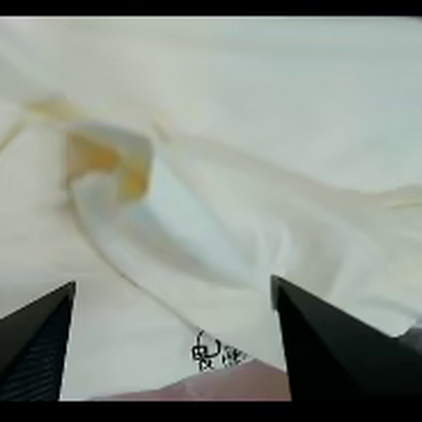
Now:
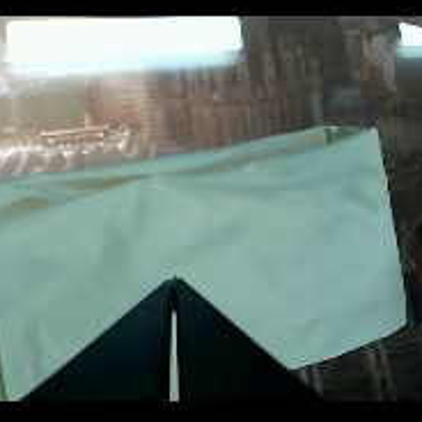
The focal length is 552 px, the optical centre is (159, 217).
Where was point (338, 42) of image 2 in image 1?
out of view
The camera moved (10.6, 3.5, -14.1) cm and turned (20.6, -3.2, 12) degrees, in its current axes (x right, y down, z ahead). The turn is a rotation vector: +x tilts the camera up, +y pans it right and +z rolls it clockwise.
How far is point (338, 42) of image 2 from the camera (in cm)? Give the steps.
In image 1: out of view, so can't triangulate
Depth by eye: about 47.0 cm
